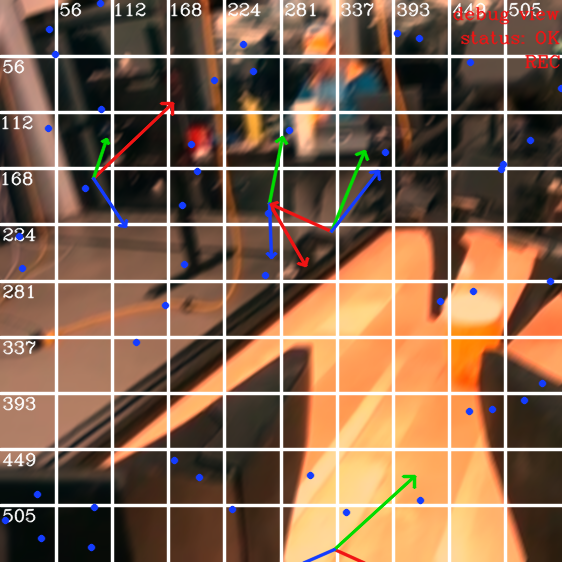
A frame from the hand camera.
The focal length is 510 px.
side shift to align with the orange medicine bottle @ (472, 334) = 8.0 cm to the right
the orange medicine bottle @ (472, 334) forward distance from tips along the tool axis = 25.2 cm
